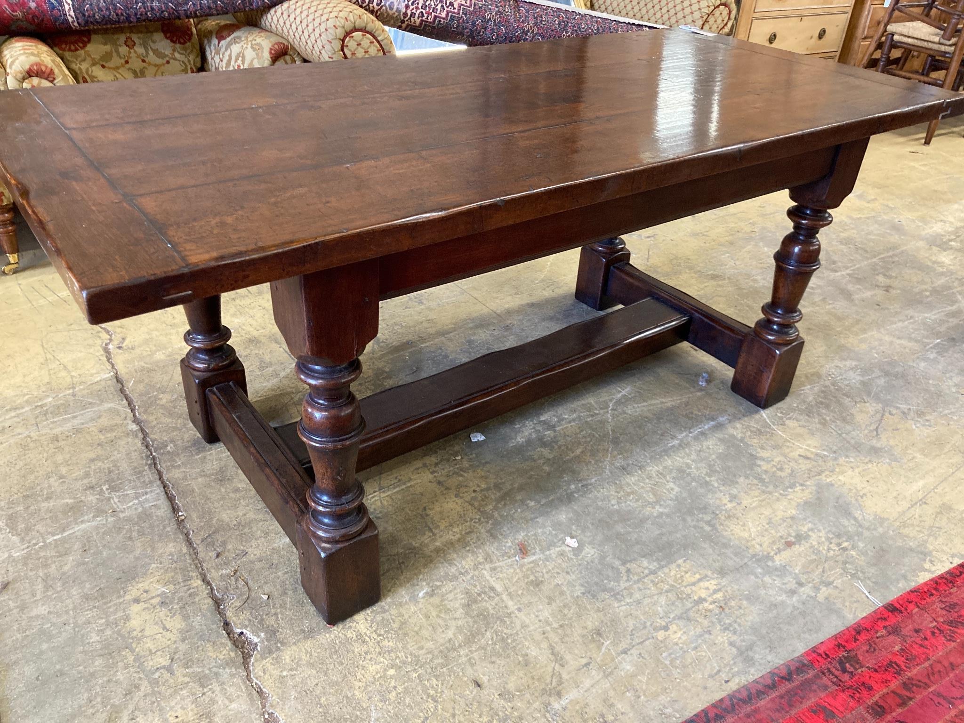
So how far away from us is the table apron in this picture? 2.31 m, roughly.
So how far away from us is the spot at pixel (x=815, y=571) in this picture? 2.54 m, roughly.
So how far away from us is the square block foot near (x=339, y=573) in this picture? 2.32 m, roughly.
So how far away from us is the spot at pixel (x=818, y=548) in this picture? 2.61 m, roughly.
